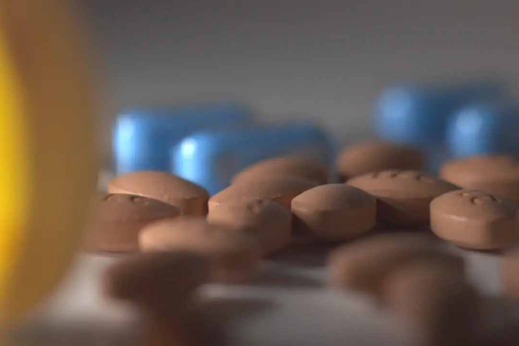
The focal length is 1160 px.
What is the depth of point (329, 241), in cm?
10.2
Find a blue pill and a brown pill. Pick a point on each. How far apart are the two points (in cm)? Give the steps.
Blue pill: at (244, 151), depth ~ 12.1 cm
Brown pill: at (380, 260), depth ~ 8.4 cm
Gap in the image plane ~ 1.2 cm
Depth gap = 12.1 - 8.4 = 3.7 cm
Straight-line distance = sqrt(gap in the image plane**2 + depth gap**2) = sqrt(1.2**2 + 3.7**2) = 3.9 cm
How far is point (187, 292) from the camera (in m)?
0.083
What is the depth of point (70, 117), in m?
0.073
